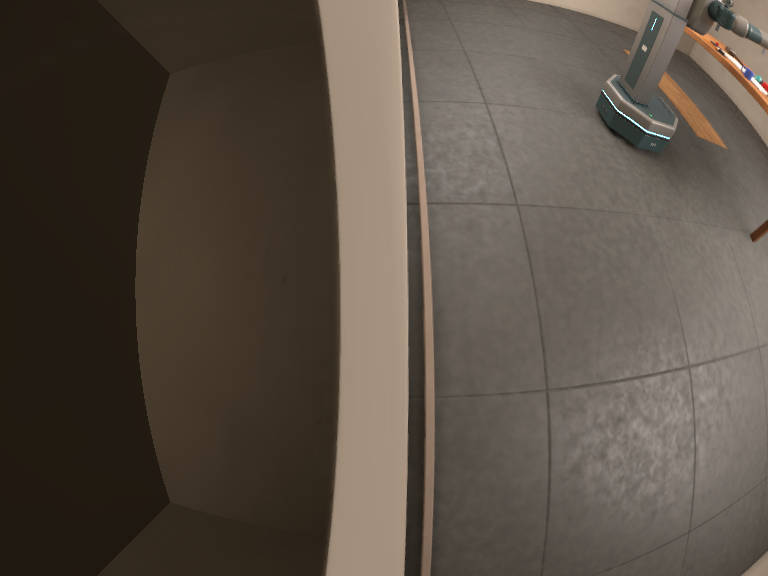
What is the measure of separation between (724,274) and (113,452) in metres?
2.285

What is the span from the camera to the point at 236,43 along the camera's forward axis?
0.146 meters

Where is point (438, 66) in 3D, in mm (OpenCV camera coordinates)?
(383, -1555, 1823)

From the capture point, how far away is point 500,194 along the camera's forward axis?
1.326m

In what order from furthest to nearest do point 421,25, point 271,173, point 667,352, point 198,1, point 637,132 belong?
point 421,25 > point 637,132 > point 667,352 > point 271,173 > point 198,1

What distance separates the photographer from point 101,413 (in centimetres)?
7.3

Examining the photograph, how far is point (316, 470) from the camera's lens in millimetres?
315

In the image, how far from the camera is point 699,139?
1503 mm

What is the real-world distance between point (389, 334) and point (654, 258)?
1.702 m

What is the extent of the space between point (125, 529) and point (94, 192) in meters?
0.125

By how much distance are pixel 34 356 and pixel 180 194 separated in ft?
0.320

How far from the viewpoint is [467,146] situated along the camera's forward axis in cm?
146.2

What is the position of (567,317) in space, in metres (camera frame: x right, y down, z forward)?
(0.710, 0.114, 1.081)

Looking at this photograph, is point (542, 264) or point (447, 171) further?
point (447, 171)

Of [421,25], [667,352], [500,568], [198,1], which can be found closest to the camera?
[198,1]

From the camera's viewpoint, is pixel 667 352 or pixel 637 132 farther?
pixel 637 132

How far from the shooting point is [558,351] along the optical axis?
40.72 inches

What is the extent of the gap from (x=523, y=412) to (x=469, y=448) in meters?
0.225

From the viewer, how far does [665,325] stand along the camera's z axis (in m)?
1.012

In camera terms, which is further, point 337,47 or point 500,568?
point 500,568

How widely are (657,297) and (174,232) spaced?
1644 mm

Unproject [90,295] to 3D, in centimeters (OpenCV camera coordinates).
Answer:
(-9.9, 0.3, 7.4)

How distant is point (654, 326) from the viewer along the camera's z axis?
1.018m
